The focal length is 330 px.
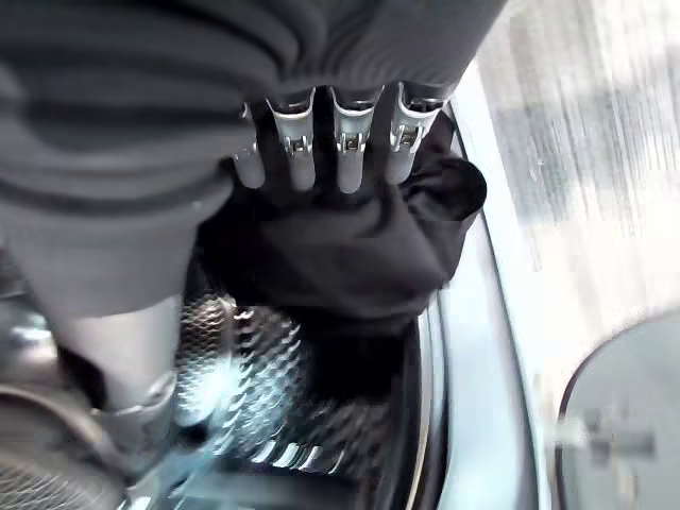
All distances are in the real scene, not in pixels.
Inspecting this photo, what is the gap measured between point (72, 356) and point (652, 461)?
0.27m

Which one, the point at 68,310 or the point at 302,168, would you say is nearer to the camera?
the point at 68,310

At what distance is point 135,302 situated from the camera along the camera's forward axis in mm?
82

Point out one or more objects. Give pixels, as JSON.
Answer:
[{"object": "ribbed steel drum", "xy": [265, 372]}]

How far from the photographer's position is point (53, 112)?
45mm

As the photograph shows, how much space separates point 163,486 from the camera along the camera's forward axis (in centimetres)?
22.1

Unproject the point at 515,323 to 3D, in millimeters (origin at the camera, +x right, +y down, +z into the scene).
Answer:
(120, 34, 211)

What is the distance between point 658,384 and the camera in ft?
0.68

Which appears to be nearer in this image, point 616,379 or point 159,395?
point 159,395

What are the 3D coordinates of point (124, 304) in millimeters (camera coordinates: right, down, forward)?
(-48, 8, 81)

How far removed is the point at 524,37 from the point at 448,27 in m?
0.41

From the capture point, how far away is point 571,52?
1.154 ft

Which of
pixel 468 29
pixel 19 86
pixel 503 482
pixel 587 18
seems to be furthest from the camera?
pixel 587 18

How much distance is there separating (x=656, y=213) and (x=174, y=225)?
1.720 feet

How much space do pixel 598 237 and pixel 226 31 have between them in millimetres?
513

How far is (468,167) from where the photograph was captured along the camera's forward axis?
18.3 centimetres

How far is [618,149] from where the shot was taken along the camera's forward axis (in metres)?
0.37

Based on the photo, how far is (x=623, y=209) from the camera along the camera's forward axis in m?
0.40
